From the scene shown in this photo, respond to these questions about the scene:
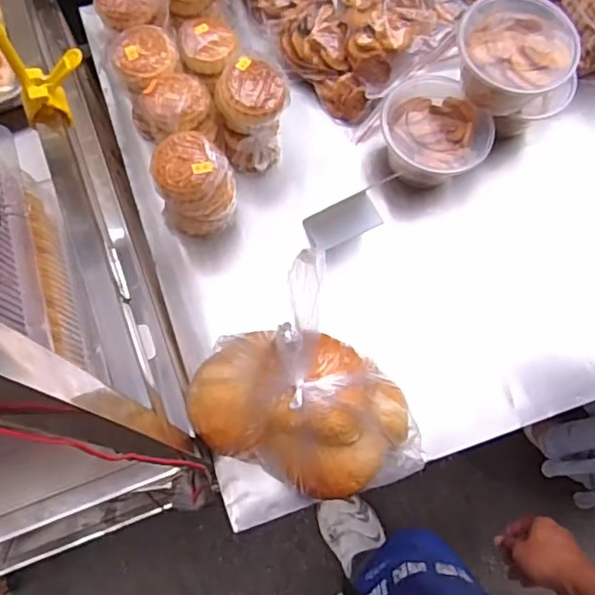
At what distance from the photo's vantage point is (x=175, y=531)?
1353 mm

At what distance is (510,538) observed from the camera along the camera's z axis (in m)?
0.749

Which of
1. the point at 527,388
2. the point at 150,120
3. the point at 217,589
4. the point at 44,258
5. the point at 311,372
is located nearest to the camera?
the point at 311,372

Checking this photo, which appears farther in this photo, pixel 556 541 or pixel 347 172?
pixel 347 172

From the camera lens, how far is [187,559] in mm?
1348

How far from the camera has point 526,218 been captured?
0.962 meters

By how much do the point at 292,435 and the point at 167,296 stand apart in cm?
28.9

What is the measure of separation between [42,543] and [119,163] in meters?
0.829

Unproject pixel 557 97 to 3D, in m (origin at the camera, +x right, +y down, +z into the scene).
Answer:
(0.343, -0.264, 0.798)

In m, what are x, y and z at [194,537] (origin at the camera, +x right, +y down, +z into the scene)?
(-0.230, 0.537, 1.353)

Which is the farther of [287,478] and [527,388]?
[527,388]

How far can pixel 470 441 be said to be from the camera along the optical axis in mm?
747

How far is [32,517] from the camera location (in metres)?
0.648

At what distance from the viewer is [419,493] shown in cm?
139.0

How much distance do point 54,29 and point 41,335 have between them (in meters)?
0.513

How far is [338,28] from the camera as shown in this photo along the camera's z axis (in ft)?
2.682

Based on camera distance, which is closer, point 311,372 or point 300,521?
point 311,372

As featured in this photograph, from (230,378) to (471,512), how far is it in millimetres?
973

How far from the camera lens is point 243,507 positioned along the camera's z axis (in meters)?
0.707

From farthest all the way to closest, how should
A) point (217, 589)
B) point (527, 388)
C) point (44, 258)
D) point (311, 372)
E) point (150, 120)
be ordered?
point (217, 589)
point (527, 388)
point (150, 120)
point (44, 258)
point (311, 372)

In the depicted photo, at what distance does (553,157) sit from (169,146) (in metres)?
0.631

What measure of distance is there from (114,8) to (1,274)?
39.8 centimetres

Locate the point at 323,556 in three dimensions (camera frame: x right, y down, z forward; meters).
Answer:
(0.057, 0.570, 1.329)
